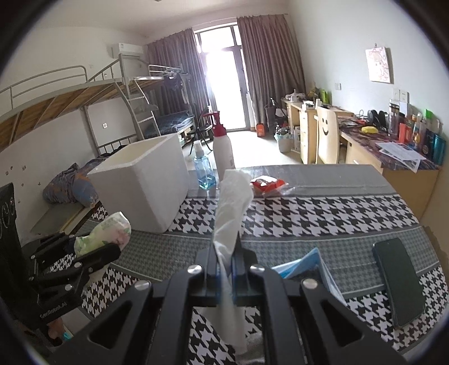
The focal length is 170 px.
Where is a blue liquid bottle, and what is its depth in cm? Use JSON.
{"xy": [204, 173], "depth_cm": 44.6}
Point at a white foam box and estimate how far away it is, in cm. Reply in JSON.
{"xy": [142, 181], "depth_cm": 27.2}
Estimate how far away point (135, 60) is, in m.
2.590
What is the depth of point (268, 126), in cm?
307.3
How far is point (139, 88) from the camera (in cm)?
170.5
